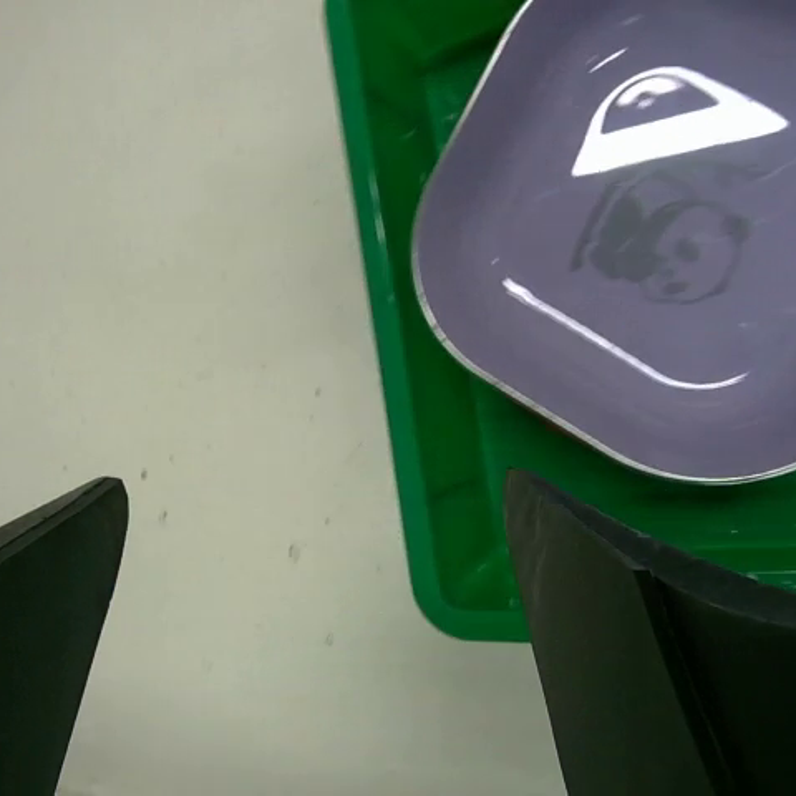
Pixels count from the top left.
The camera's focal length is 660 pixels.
If the robot picked up the purple dish located at column 640, row 223, would it need to carry it left or right to reach the bright green plastic bin located at column 408, row 57? -> Left
Moving the purple dish located at column 640, row 223 toward the bright green plastic bin located at column 408, row 57: up or down, as seen in the picture? -> Up
